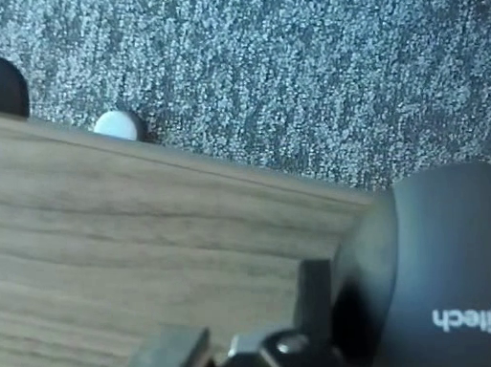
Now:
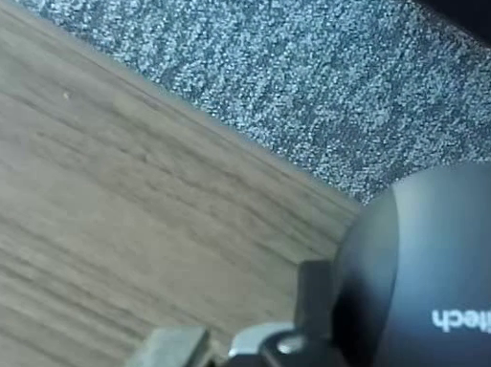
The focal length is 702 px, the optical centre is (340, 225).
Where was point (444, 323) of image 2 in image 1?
moved
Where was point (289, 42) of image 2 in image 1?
[353, 53]
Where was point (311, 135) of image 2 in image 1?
[401, 133]
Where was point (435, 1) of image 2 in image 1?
out of view
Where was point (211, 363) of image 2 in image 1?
on the gripper
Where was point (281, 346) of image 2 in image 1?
on the gripper
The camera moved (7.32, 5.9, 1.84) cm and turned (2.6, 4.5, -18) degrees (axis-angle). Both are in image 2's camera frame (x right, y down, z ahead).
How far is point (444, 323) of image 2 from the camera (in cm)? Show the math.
In image 1: it moved, so can't triangulate
Estimated depth ≈ 15.5 cm
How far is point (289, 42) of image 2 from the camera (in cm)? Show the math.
In image 1: (353, 53)
Lens distortion: small
Corrected for the turn = (353, 53) rotated by (-2.6, -4.5, 18) degrees = (346, 90)
Disparity in x = 346 - 289 = 57 px
Pixels from centre = 346 - 340 = 6 px
Depth = (focal length × move right - pixels from centre × move ahead) / disparity = (702 × 7.32 - 6 × 1.84) / 57 = (5138.64 - 11.04) / 57 = 5127.6 / 57 = 90.0 cm
